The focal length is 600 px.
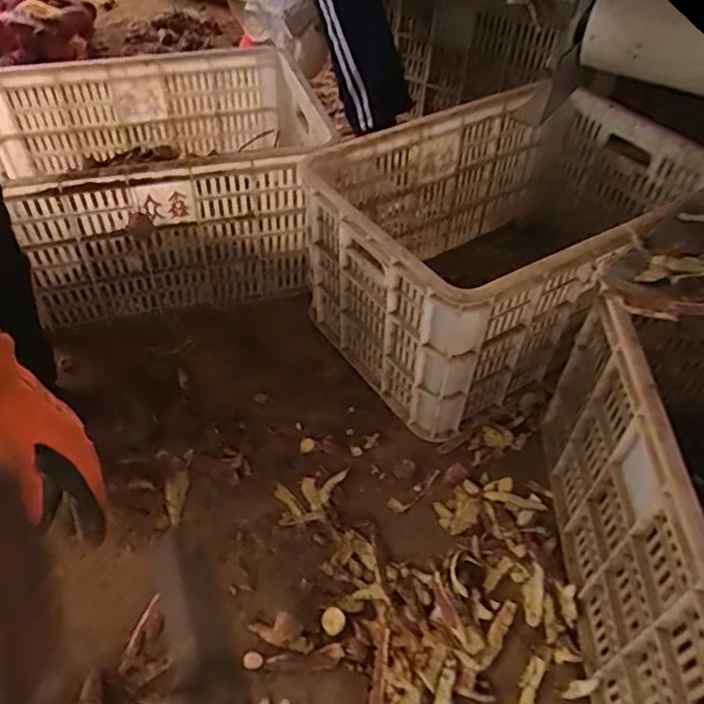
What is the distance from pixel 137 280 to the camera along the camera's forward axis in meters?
0.952

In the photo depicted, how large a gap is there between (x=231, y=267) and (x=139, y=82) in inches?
15.21

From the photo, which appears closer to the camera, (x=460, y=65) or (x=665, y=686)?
(x=665, y=686)

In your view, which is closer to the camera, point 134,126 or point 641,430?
point 641,430

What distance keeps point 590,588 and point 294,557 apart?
0.347 meters

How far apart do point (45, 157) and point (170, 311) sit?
0.402 metres

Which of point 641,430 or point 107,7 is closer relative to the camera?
point 641,430

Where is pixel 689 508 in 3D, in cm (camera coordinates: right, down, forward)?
(27.4, 12.7, 48.1)

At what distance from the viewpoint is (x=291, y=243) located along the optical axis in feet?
3.282

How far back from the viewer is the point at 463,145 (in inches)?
40.99

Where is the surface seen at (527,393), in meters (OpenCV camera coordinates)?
(0.259, 0.062, 0.882)

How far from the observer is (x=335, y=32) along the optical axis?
118.0cm

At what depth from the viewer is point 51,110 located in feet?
3.510

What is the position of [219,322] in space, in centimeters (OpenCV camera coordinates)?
(-22.3, -4.9, 100.5)

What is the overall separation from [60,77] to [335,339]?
645 millimetres

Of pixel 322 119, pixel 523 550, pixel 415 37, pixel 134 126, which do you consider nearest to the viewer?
pixel 523 550

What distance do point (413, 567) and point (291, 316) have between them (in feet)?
1.583

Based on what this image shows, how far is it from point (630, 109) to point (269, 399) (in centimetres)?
75.6

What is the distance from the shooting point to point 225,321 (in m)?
1.007

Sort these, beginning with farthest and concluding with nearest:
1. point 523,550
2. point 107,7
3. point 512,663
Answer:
point 107,7, point 523,550, point 512,663

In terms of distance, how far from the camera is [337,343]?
983 mm

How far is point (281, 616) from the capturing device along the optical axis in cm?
65.2

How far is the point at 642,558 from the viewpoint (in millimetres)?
566
